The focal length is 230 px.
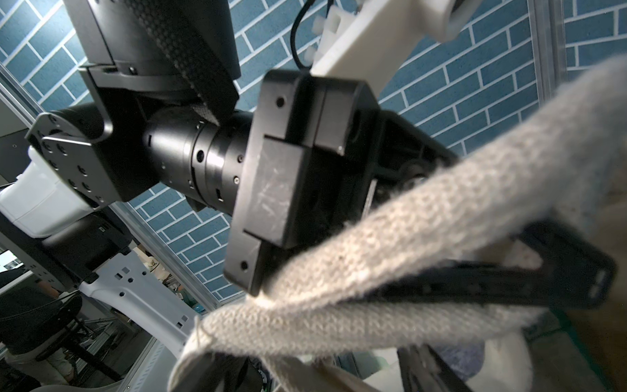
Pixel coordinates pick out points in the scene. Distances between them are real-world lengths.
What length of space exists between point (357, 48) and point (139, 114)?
0.123 m

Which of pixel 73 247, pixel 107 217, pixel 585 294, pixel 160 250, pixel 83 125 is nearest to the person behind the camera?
pixel 585 294

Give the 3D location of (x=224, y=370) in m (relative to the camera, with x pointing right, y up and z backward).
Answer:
(-0.027, -0.050, -0.068)

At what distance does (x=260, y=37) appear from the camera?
48.0 centimetres

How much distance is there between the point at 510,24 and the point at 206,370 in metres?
0.702

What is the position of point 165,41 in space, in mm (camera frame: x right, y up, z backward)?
(-50, 48, -79)

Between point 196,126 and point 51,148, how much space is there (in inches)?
4.05

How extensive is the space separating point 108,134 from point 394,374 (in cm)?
25.0

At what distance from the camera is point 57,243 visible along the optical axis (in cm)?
26.8

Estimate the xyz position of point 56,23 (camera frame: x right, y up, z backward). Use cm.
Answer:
(-50.5, 31.7, -47.2)

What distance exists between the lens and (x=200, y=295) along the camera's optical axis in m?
0.715

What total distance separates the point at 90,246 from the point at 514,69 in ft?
2.674

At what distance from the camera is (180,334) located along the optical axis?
352 millimetres

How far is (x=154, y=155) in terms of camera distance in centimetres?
13.0

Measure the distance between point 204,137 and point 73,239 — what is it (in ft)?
0.997

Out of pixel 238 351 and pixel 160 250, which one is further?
pixel 160 250

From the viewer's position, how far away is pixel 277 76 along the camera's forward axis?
66 mm

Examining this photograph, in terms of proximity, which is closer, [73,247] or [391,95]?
[73,247]

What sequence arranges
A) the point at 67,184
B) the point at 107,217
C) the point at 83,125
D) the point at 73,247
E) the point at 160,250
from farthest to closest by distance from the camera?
the point at 160,250 > the point at 107,217 > the point at 73,247 > the point at 67,184 > the point at 83,125

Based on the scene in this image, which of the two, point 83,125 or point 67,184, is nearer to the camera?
point 83,125

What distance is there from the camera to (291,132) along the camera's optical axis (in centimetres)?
6.5

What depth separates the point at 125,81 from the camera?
0.108 meters

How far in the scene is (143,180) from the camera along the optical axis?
0.468ft
